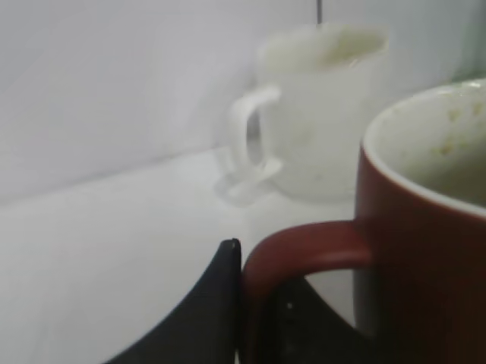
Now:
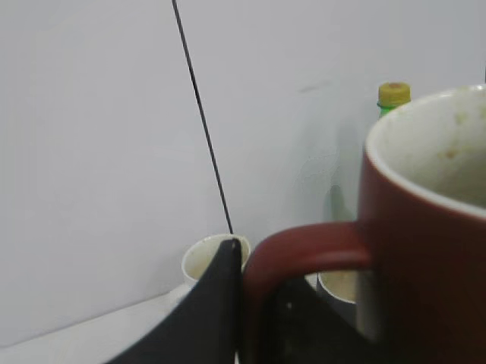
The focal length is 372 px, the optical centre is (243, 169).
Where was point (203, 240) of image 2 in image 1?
[287, 39]
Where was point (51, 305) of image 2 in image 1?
[22, 150]
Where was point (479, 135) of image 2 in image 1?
moved
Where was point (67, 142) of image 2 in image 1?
out of view
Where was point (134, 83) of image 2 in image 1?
out of view
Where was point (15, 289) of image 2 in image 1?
out of view
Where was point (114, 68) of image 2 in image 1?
out of view
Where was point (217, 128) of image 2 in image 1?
out of view
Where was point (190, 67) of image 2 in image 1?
out of view
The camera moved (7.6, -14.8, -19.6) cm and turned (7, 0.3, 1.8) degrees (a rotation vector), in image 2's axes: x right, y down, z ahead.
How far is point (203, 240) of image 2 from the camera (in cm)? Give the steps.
In image 1: (287, 39)
Lens distortion: small
Corrected for the turn = (287, 39) rotated by (-7, -0.3, -1.8) degrees = (280, 87)
Shift in y = 87 - 240 = -153 px
Pixels from centre = 87 - 169 = -82 px
Depth = (focal length × move down - pixels from centre × move ahead) / shift = (372 × (-14.8) - (-82) × (-19.6)) / (-153) = (-5505.6 - 1607.2) / (-153) = -7112.8 / (-153) = 46.5 cm
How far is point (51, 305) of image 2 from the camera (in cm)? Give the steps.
In image 1: (22, 150)
Lens distortion: small
Corrected for the turn = (22, 150) rotated by (-7, -0.3, -1.8) degrees = (19, 203)
Shift in y = 203 - 305 = -102 px
Pixels from centre = 203 - 169 = 34 px
Depth = (focal length × move down - pixels from centre × move ahead) / shift = (372 × (-14.8) - 34 × (-19.6)) / (-102) = (-5505.6 - (-666.4)) / (-102) = -4839.2 / (-102) = 47.4 cm
